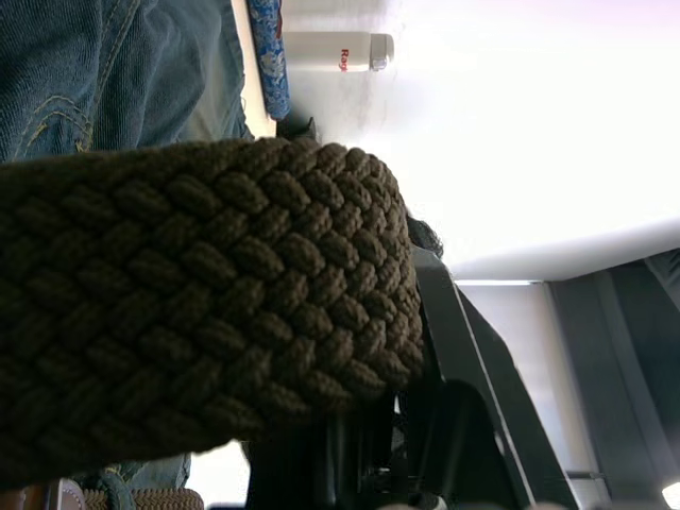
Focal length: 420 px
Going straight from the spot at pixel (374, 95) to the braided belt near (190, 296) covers 1035 millimetres.
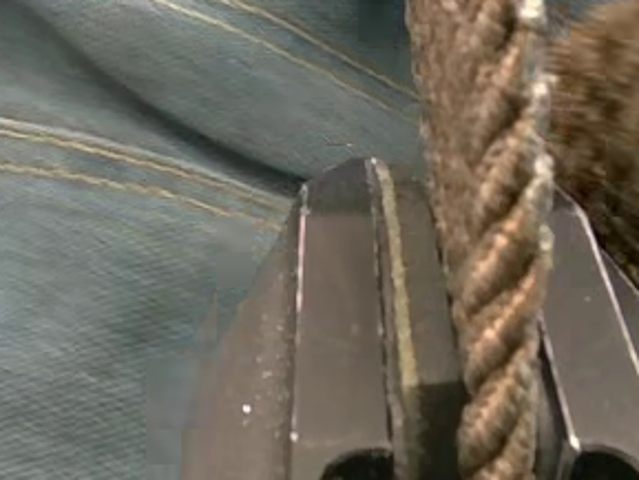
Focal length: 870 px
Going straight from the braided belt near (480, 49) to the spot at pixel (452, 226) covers 14 millimetres.
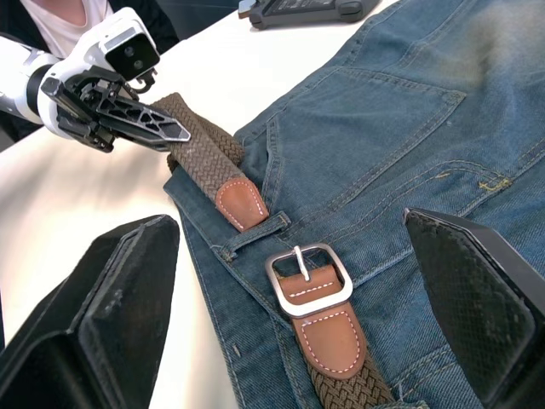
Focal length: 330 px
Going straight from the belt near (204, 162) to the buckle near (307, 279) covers 124 millimetres.
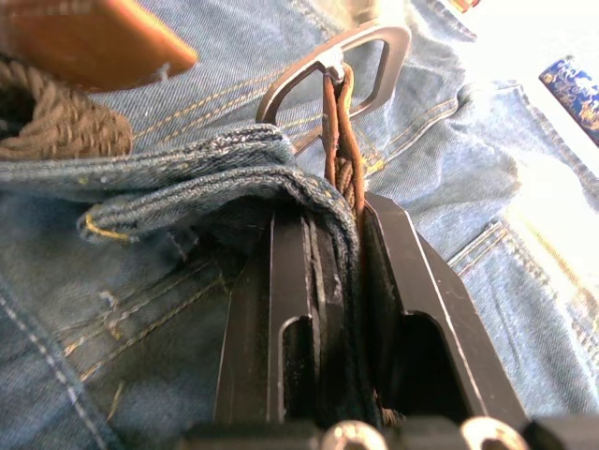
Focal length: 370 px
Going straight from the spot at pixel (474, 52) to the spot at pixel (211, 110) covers 288 millimetres.
